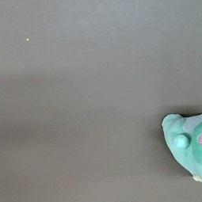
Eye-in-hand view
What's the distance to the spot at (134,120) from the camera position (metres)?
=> Depth: 0.595 m.
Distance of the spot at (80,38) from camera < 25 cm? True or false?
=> false
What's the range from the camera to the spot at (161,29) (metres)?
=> It's roughly 0.566 m from the lens.
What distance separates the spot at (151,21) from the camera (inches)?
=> It's roughly 22.1 in from the lens.
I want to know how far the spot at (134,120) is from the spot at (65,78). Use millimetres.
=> Roughly 152 mm in a straight line.
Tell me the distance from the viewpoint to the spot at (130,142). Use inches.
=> Looks like 23.8 in.
